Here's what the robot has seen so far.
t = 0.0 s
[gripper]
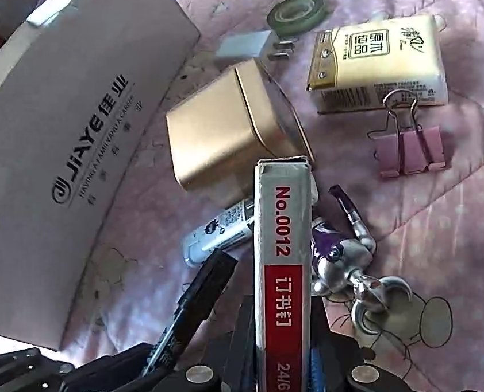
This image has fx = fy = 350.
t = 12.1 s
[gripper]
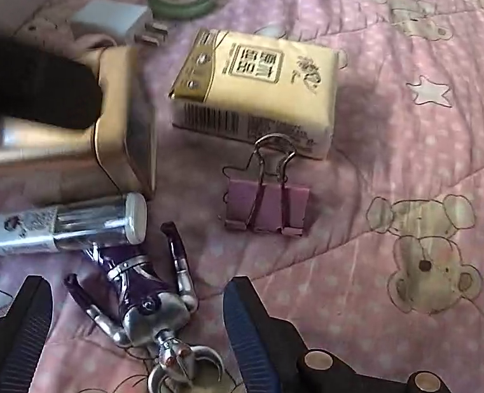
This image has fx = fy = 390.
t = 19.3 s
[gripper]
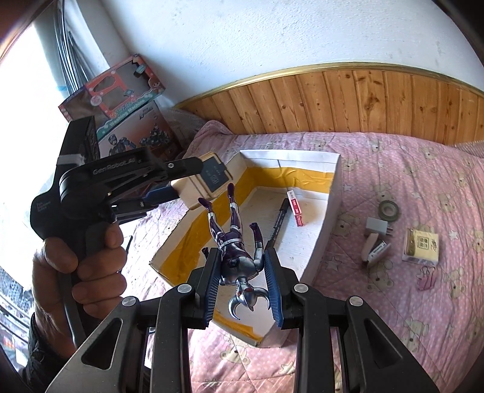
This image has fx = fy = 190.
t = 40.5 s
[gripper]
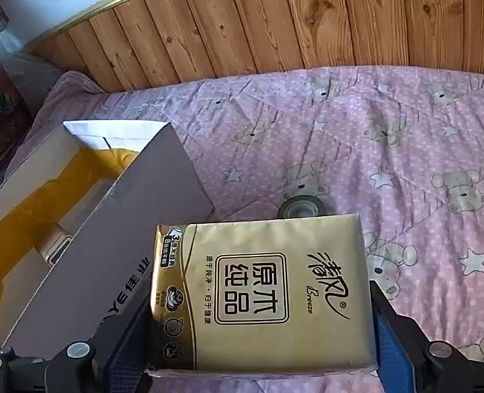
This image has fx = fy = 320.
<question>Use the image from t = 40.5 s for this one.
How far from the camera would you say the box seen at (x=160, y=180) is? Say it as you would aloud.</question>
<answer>Twenty-nine centimetres</answer>
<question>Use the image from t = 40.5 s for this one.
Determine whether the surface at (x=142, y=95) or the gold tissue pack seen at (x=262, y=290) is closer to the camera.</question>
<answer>The gold tissue pack seen at (x=262, y=290)</answer>
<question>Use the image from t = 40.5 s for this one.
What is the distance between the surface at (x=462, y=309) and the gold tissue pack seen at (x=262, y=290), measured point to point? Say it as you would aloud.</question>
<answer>Twenty-one centimetres</answer>
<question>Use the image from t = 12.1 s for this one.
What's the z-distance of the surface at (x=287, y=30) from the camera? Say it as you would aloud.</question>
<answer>Twenty-three centimetres</answer>
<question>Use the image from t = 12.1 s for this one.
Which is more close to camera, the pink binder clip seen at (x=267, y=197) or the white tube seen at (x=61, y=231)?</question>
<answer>The white tube</answer>
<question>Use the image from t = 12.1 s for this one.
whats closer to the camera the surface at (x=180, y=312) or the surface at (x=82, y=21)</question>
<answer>The surface at (x=180, y=312)</answer>
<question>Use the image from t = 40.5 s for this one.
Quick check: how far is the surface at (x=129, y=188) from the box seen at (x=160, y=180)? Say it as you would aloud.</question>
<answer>Four centimetres</answer>
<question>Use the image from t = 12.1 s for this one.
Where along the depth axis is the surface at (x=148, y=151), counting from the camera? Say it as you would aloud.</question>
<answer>Fifteen centimetres</answer>
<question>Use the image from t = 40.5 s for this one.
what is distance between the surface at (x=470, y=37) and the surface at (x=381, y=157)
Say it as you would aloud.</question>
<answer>Twenty-eight centimetres</answer>
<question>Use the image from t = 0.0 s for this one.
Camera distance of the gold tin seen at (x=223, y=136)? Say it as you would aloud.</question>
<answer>Fifteen centimetres</answer>
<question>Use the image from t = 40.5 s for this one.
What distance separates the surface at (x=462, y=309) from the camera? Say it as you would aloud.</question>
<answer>Twenty centimetres</answer>
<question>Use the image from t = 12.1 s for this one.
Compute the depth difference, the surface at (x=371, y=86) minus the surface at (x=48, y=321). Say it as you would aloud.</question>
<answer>Ten centimetres</answer>
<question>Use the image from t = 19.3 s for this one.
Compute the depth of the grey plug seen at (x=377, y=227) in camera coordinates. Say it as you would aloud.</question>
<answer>Twenty-six centimetres</answer>
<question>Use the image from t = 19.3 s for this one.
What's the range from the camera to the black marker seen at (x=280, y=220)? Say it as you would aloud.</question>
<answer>Thirty-seven centimetres</answer>
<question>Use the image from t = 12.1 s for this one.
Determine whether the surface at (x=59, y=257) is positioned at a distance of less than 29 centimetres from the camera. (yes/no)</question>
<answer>Yes</answer>
